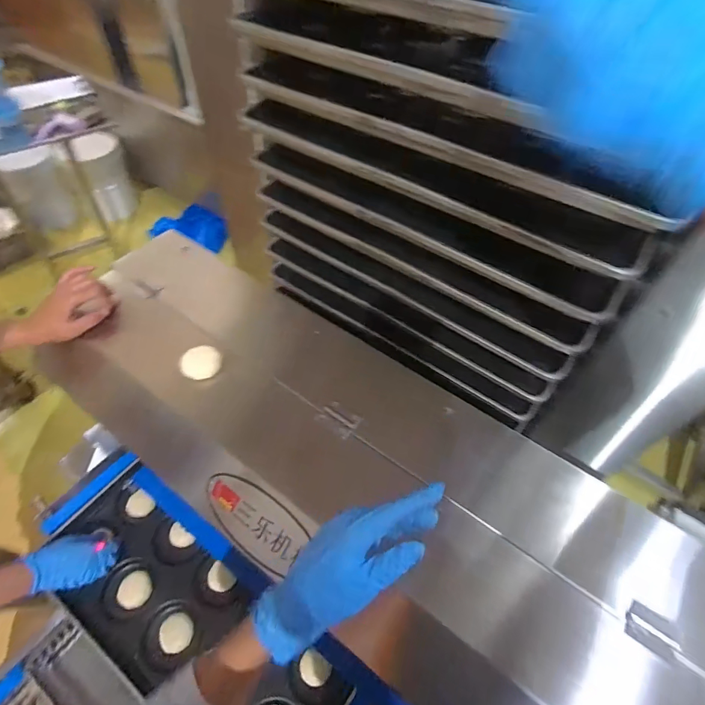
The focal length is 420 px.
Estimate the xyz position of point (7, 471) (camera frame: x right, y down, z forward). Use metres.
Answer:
(-1.428, 0.492, 1.755)

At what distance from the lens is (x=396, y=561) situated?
1.160ft

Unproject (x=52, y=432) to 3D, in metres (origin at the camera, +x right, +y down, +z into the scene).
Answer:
(-1.124, 0.299, 1.589)

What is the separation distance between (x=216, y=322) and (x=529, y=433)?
79.0 centimetres

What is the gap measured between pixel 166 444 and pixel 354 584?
2.243 feet

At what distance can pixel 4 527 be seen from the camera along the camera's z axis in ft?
5.770

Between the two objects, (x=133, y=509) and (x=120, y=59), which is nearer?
(x=133, y=509)

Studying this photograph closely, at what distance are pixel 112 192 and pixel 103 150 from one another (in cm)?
22.9

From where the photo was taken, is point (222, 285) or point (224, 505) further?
point (222, 285)

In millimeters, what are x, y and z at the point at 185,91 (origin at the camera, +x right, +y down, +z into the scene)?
(-916, -1435, 2327)

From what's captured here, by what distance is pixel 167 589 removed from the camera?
2.570ft

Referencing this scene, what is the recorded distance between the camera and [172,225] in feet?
7.691

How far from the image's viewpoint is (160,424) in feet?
2.934

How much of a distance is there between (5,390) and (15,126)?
1.003 meters

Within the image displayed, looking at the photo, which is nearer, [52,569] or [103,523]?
[52,569]

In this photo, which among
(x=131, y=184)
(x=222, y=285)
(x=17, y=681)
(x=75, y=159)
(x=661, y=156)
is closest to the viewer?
(x=661, y=156)

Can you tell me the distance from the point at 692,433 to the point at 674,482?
0.200 metres

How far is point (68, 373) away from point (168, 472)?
0.291 metres

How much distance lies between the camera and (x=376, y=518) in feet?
1.248

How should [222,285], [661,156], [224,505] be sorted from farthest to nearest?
[222,285] > [224,505] > [661,156]

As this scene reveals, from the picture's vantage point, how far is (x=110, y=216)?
2376 millimetres

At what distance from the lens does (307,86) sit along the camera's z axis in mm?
656

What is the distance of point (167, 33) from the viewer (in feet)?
6.845
